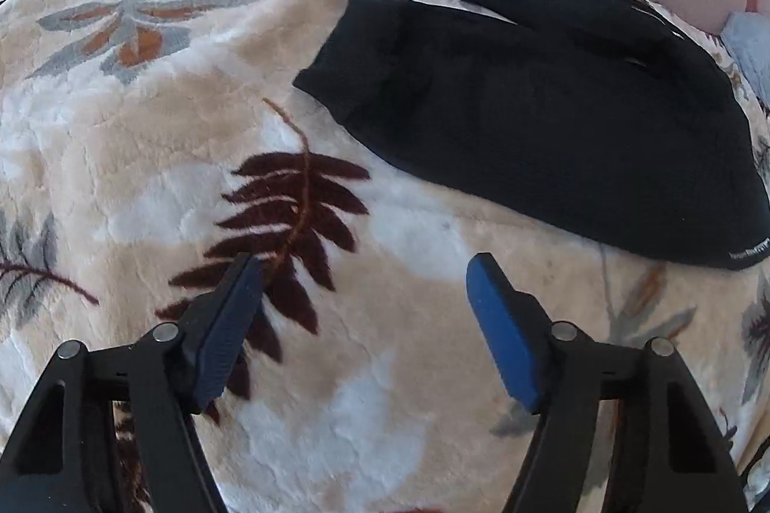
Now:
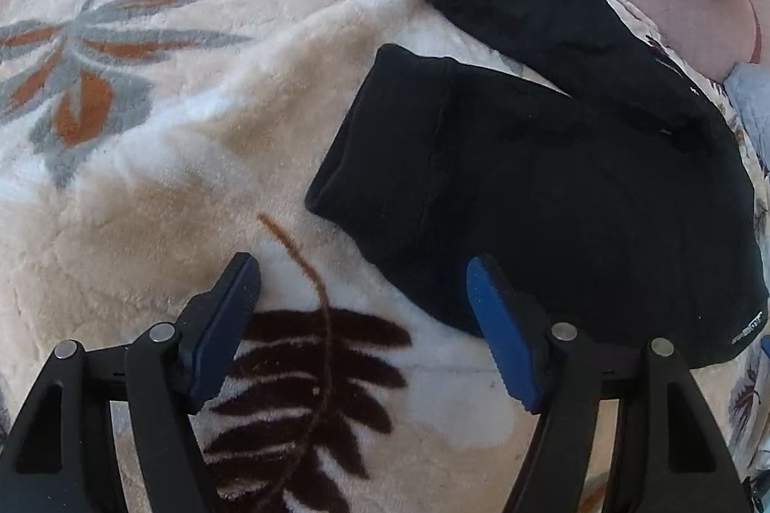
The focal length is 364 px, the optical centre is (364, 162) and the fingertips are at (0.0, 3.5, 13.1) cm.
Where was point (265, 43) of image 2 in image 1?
out of view
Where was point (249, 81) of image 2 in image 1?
[256, 18]
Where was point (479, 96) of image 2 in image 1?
[430, 22]
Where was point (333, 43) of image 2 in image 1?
out of view
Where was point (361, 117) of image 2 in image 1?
[334, 36]
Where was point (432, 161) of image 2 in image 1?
[387, 60]
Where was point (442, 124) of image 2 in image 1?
[397, 39]
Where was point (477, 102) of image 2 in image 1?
[428, 26]
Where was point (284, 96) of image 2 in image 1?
[281, 28]
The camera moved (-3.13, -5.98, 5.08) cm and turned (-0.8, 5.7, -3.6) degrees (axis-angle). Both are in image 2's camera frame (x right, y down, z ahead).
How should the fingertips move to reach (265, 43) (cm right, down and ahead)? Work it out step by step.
In image 1: out of view, so can't triangulate
Depth: about 16.0 cm
Right of the camera: about -4.7 cm
Down from the camera: about -5.6 cm
From the fingertips = (right, down, depth) - fingertips = (-4.7, -5.6, 16.0) - (0.0, 3.5, 13.1) = (-4.7, -9.1, 2.9) cm
Between the fingers? no
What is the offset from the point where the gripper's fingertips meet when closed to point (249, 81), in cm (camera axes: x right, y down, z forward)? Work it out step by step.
In image 1: (256, 18)
Lens distortion: too large to triangulate
Depth: about 13.9 cm
Right of the camera: about -4.7 cm
Down from the camera: about -3.3 cm
From the fingertips = (right, down, depth) - fingertips = (-4.7, -3.3, 13.9) - (0.0, 3.5, 13.1) = (-4.7, -6.8, 0.8) cm
Between the fingers? no
